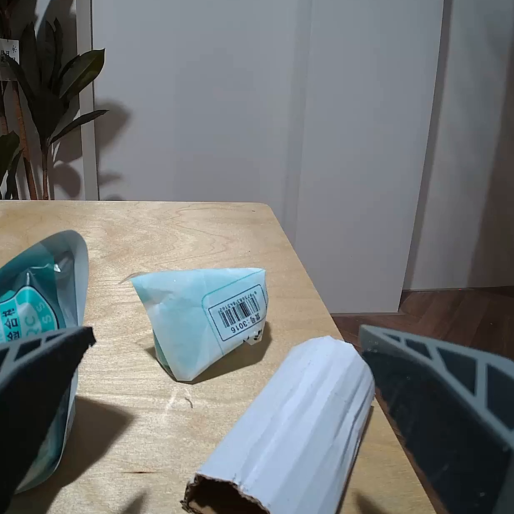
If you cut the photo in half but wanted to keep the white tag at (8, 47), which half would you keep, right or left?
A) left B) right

A) left

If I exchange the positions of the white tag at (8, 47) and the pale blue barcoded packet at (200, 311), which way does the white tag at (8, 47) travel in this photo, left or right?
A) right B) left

A) right

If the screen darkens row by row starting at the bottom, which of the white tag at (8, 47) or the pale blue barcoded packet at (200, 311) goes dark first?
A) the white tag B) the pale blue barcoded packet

B) the pale blue barcoded packet

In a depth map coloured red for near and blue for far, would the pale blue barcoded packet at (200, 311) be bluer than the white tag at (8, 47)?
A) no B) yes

A) no

